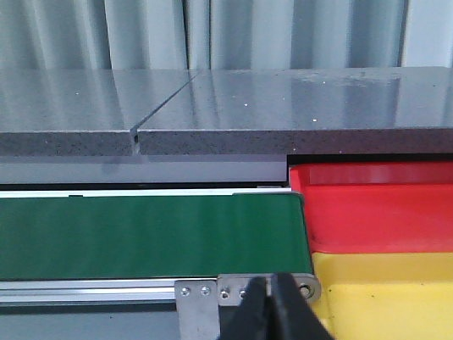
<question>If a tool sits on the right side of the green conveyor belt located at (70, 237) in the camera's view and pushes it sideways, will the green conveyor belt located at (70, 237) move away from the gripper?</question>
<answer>Yes.</answer>
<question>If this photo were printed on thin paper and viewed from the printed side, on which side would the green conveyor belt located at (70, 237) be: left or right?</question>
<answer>Left.</answer>
